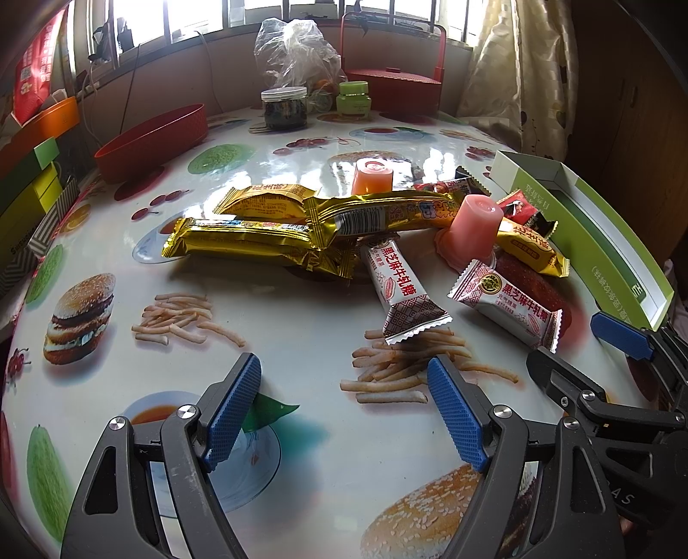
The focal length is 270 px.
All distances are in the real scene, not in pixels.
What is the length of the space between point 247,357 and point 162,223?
0.561 ft

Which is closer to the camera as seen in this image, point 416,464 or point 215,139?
point 416,464

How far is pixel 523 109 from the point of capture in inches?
18.09

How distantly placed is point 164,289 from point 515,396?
0.717 ft

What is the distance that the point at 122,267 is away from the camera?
0.521 feet

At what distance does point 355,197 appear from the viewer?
14.9 centimetres

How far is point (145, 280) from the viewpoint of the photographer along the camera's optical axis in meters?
0.151

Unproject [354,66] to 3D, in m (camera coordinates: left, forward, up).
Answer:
(-0.030, 0.472, 0.538)

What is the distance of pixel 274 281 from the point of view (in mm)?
153

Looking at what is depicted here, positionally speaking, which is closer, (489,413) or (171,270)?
(489,413)

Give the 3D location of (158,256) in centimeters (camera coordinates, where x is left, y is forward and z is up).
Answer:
(13.9, 16.5, 2.4)

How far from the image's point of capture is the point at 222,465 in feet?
0.288

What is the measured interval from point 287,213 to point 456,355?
141 mm

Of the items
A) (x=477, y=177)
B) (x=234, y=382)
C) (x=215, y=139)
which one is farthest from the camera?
(x=215, y=139)

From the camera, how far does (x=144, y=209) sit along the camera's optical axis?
209mm

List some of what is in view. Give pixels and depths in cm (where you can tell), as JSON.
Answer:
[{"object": "red carrier box", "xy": [394, 84], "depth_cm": 36.7}, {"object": "dark jar", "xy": [284, 108], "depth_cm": 31.3}, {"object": "green jar", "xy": [354, 100], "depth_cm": 34.6}, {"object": "orange jelly cup", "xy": [372, 176], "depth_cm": 15.6}, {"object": "plastic bag", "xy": [297, 52]}, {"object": "red bowl", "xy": [153, 142], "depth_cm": 25.0}]

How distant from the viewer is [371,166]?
0.160m

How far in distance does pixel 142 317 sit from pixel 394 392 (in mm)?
156
